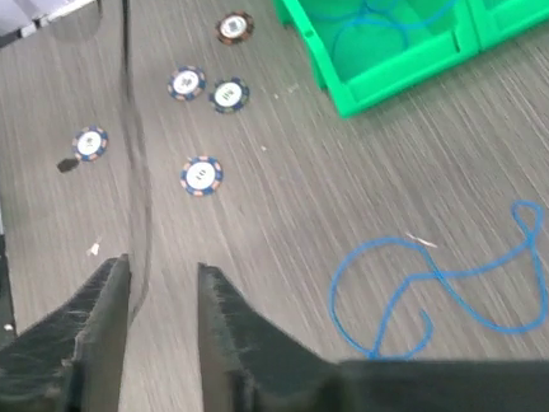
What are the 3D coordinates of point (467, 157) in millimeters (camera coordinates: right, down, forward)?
(151, -39, 479)

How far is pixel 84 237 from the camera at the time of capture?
0.523 meters

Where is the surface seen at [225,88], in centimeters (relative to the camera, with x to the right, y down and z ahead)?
(-5.1, -11.8, 55.3)

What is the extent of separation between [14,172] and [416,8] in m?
0.441

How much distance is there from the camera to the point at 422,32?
52.8 centimetres

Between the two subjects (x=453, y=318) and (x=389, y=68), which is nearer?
(x=453, y=318)

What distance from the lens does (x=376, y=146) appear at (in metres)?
0.498

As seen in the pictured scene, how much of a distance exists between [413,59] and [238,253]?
216mm

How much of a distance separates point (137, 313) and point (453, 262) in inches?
10.37

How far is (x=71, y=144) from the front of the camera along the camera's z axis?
0.571 m

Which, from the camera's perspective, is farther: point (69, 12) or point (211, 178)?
point (69, 12)

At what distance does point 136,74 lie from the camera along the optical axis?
58.8cm

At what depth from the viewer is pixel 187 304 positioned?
18.80 inches

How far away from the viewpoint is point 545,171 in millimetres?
463

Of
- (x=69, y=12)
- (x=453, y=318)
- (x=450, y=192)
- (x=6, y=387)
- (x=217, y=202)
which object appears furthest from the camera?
(x=69, y=12)

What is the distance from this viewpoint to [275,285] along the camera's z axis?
0.469 m

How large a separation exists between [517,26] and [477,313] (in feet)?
0.755

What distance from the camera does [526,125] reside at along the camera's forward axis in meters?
0.479

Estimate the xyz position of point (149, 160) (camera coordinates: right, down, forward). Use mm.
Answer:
(-127, -45, 541)

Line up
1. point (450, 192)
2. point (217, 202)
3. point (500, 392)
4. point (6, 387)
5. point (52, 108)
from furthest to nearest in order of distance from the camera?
point (52, 108) > point (217, 202) > point (450, 192) > point (6, 387) > point (500, 392)

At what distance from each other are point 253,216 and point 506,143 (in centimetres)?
21.0

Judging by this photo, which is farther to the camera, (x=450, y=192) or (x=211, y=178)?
(x=211, y=178)
